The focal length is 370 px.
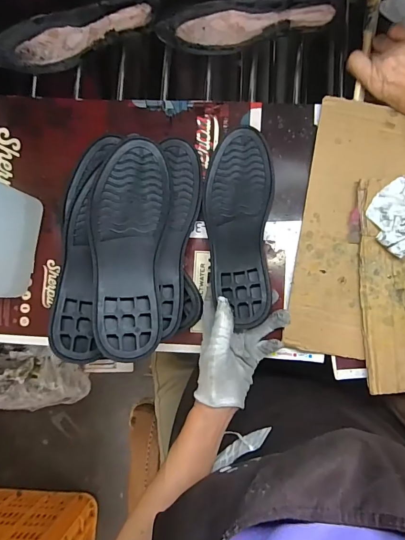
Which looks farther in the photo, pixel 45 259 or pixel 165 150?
pixel 45 259

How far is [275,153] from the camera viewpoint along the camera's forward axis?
18.20 inches

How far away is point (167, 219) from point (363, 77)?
29.9 cm

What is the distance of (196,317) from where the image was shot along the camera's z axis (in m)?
0.454

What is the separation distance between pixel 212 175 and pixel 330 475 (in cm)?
35.6

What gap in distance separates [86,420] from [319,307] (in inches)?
46.01

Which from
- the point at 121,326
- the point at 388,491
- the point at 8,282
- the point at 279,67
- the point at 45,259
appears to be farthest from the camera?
the point at 279,67

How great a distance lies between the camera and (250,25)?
0.471m

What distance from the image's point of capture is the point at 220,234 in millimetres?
452

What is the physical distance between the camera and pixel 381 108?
0.445 metres

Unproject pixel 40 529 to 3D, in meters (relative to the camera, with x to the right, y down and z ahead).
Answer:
(-0.463, 0.761, 1.143)

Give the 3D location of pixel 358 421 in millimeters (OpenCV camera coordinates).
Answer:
(211, 203, 469)

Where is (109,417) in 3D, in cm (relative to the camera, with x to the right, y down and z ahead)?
(-31.3, 52.0, 134.0)

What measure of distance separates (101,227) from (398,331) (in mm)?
364

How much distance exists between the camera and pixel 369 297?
1.378 ft

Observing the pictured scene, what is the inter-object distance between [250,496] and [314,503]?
0.041 meters

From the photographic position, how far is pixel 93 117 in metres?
0.500

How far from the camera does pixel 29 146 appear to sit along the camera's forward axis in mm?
524

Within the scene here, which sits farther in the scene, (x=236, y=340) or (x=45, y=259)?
(x=45, y=259)

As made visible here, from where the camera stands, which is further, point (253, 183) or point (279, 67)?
point (279, 67)

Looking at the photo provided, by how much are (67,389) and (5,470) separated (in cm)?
63.2

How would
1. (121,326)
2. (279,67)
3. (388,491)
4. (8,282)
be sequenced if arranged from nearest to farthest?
(388,491) < (121,326) < (8,282) < (279,67)

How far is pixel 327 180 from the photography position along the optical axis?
43.8 cm
